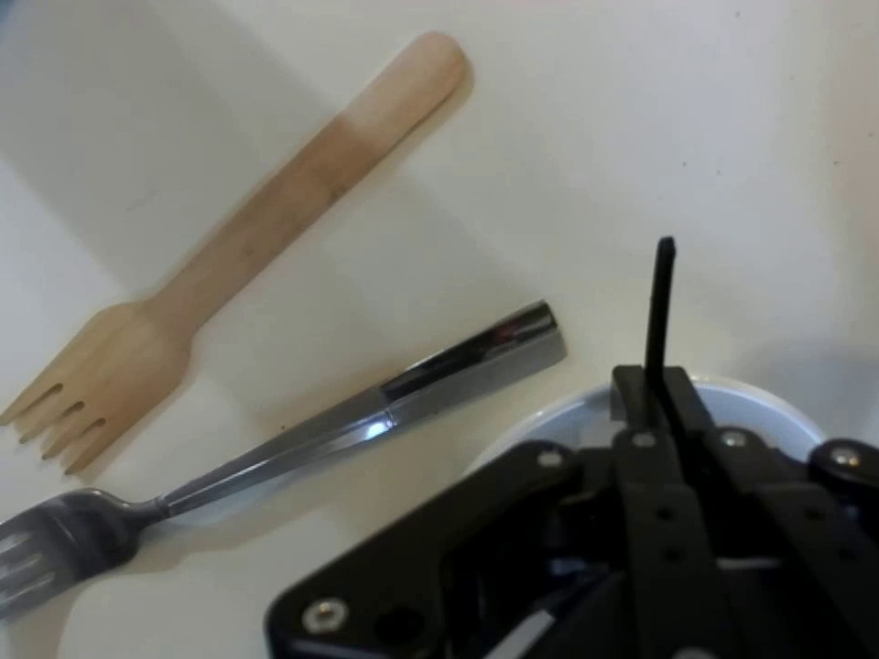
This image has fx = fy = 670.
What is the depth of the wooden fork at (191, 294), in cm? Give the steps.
Real span ≈ 15.0 cm
Edges: (49, 437), (448, 37)
Span in pixels = √((448 - 49)² + (437 - 37)²) = 565 px
Depth = focal length × real span / span in pixels = 670 × 15.0 / 565 = 17.8 cm
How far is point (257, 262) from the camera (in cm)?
17.9
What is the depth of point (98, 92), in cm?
16.7
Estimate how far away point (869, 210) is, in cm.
20.7
